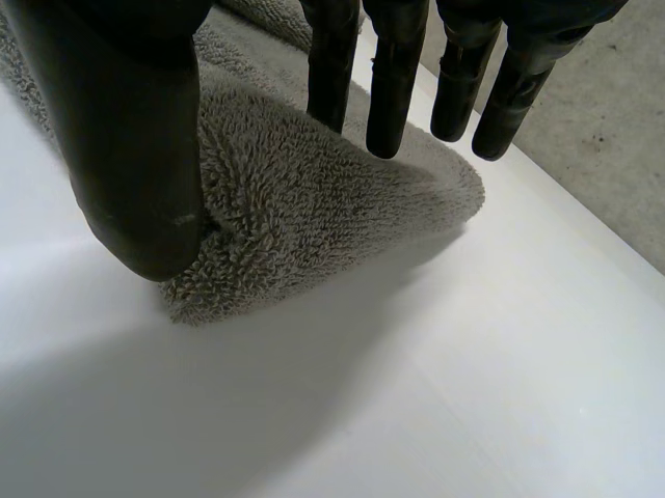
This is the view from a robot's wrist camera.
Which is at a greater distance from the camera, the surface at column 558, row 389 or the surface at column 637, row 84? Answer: the surface at column 637, row 84
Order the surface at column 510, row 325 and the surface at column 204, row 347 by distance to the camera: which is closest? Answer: the surface at column 204, row 347
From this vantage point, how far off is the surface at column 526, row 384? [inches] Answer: 7.5 inches
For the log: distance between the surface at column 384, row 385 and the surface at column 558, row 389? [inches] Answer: 4.2 inches
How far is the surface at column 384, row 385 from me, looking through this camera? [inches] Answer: 5.9 inches
